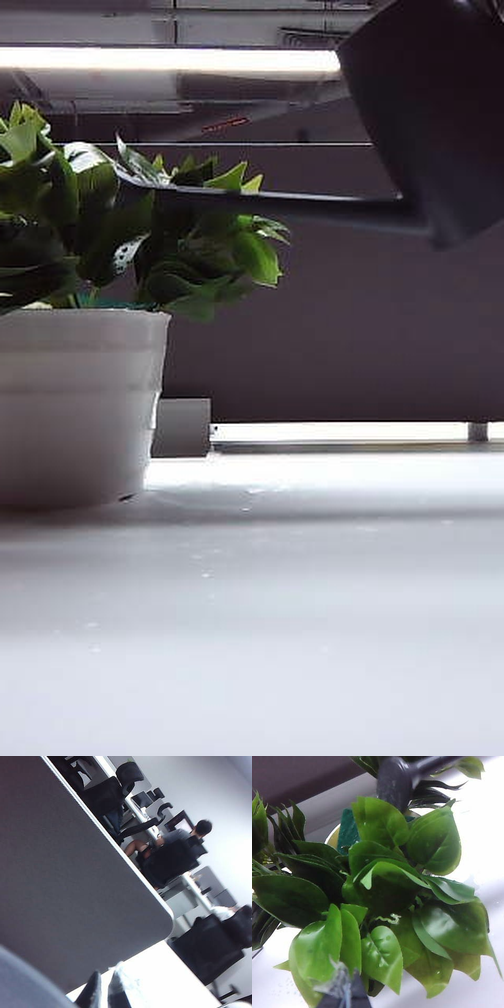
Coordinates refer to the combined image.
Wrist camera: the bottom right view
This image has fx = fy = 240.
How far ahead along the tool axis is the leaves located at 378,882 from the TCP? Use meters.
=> 0.088 m
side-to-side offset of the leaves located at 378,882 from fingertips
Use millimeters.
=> 13 mm to the right
